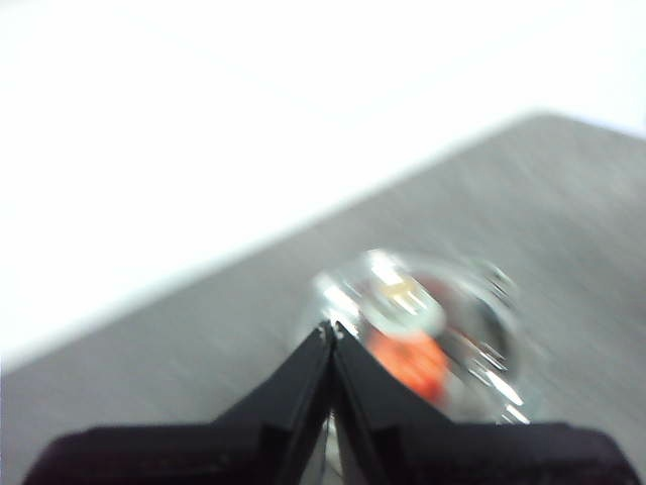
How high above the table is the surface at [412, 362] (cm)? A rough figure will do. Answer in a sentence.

It's 12 cm up.

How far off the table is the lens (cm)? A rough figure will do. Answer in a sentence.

It's 51 cm up.

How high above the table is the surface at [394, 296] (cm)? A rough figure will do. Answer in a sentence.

Its height is 19 cm.

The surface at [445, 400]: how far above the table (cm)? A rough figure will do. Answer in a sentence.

Its height is 5 cm.

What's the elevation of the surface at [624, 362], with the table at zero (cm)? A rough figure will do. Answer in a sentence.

Its height is 0 cm.

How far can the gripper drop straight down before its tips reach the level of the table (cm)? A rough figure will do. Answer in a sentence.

The drop is 41 cm.

